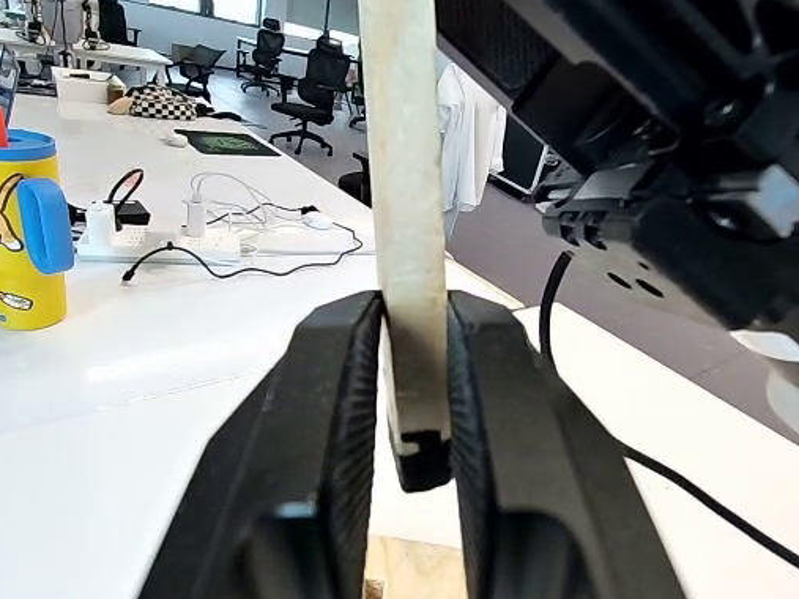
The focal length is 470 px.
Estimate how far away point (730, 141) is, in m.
0.070
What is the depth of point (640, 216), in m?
0.074
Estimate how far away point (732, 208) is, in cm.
7.1
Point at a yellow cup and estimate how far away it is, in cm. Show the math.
Pixel: (14, 205)
Opposite edges: (4, 146), (38, 327)
Apparent size = sqrt((38 - 4)**2 + (327 - 146)**2) = 184 px
Real size ~ 20.4 cm
Distance from the camera = focal length * real size / apparent size = 470 * 20.4 / 184 = 52.1 cm
